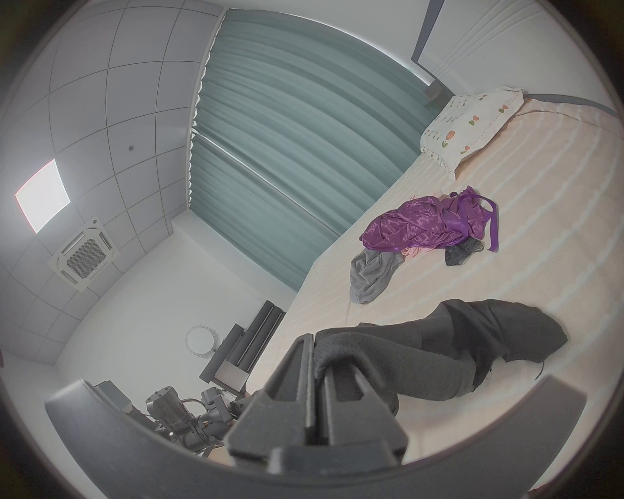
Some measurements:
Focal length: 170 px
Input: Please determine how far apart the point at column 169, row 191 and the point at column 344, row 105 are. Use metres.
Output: 2.8 metres.
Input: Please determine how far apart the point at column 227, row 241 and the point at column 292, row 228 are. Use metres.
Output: 1.5 metres.
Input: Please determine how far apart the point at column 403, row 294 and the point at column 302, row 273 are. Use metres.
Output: 2.4 metres.
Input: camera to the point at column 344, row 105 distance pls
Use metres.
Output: 1.1 metres.
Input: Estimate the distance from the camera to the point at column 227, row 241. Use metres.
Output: 3.0 metres.
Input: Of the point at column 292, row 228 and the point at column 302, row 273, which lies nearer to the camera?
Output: The point at column 292, row 228.
